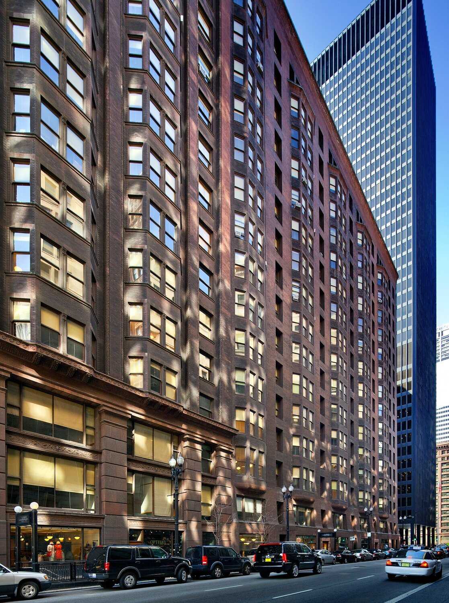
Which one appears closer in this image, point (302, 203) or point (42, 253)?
point (42, 253)

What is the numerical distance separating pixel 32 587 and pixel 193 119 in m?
37.2

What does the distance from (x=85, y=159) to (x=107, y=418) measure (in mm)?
13955

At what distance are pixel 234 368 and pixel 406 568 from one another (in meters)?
27.2

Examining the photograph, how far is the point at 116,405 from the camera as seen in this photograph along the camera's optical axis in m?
36.5

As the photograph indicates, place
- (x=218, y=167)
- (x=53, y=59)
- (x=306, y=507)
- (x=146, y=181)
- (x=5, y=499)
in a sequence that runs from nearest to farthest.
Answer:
(x=5, y=499)
(x=53, y=59)
(x=146, y=181)
(x=218, y=167)
(x=306, y=507)

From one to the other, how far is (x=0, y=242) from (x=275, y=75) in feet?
171

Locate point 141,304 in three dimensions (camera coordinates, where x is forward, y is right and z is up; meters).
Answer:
(40.75, -5.06, -0.18)

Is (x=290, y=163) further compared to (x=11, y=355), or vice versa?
(x=290, y=163)

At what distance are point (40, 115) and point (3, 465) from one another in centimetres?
1642

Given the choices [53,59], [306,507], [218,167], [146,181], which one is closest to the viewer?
[53,59]

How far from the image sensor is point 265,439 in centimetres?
6025

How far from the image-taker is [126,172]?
4178 cm

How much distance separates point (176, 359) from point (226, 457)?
36.2 ft

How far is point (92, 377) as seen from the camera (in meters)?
33.8

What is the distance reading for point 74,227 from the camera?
1369 inches

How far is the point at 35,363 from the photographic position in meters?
30.0

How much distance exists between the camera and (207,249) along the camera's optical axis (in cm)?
5359

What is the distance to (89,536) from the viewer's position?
3362 cm

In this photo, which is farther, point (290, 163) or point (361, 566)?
point (290, 163)

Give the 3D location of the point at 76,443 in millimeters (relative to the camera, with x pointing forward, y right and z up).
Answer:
(33250, -7342, -7033)

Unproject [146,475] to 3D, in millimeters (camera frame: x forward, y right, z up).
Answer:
(40219, -4658, -10462)

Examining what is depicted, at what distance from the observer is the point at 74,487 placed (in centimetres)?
3309
